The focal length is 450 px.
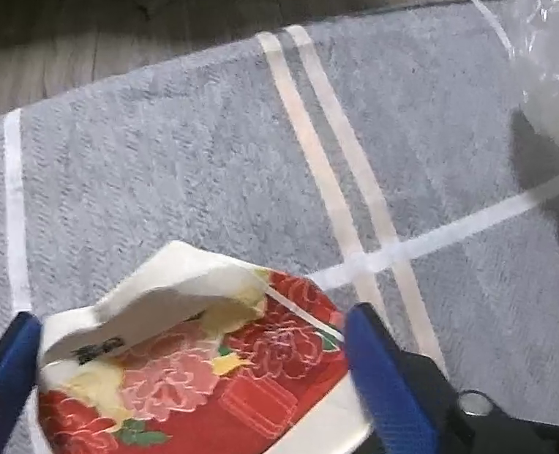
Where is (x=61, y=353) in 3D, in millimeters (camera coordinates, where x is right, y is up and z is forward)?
(-54, -33, 101)

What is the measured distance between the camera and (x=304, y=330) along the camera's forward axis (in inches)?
4.64

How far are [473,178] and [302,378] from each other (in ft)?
0.359

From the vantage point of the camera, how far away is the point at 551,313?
0.151 meters

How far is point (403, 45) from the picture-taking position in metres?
0.196

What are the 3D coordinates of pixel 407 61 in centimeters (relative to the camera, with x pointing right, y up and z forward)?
(6.1, 7.4, 19.2)

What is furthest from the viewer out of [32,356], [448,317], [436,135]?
[436,135]

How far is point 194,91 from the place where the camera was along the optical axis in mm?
174

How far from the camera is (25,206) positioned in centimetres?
14.8

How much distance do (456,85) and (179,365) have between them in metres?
0.167

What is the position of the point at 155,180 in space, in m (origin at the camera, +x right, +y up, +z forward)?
(-0.045, 0.017, 0.158)

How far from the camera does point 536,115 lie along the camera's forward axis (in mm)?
144

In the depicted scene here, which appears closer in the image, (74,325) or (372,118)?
(74,325)

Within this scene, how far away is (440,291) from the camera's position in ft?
0.499

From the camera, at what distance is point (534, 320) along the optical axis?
5.89 inches

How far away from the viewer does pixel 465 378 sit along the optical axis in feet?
0.461

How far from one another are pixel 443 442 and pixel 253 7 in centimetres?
56.1

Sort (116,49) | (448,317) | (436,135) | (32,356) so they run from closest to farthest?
(32,356) < (448,317) < (436,135) < (116,49)

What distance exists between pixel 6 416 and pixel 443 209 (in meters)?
0.156

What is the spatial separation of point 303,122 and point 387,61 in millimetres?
55

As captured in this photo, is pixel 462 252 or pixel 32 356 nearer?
pixel 32 356

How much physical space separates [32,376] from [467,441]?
9.9cm
